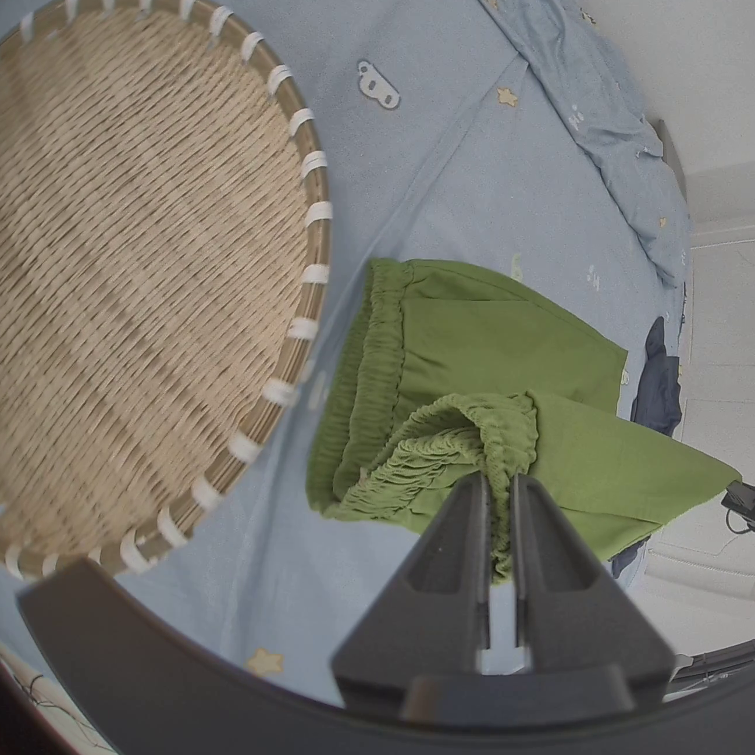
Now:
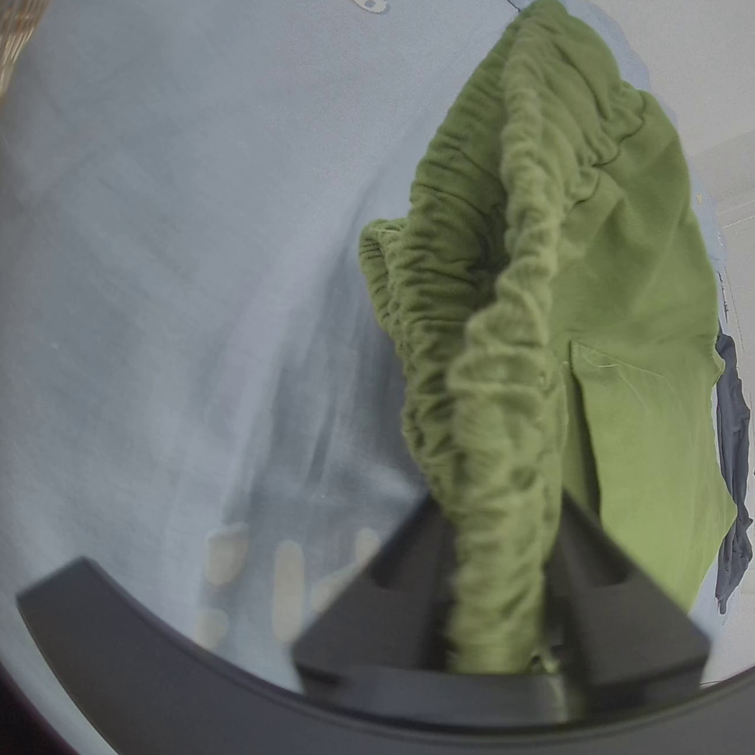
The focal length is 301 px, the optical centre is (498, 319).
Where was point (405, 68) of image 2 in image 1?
[401, 161]
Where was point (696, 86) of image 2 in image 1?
[706, 109]
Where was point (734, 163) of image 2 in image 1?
[727, 188]
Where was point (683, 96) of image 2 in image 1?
[692, 116]
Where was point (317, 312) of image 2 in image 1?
[351, 297]
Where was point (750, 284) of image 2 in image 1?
[709, 303]
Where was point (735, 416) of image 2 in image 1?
[664, 415]
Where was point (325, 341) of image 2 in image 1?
[353, 308]
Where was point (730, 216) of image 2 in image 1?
[708, 237]
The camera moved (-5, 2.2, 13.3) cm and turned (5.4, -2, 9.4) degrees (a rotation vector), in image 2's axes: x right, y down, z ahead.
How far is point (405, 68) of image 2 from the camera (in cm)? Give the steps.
Match in image 1: (401, 161)
Lens distortion: too large to triangulate
Estimated depth ~ 11.6 cm
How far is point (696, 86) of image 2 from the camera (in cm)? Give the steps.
Match in image 1: (706, 109)
Lens distortion: too large to triangulate
Estimated depth ~ 103.6 cm
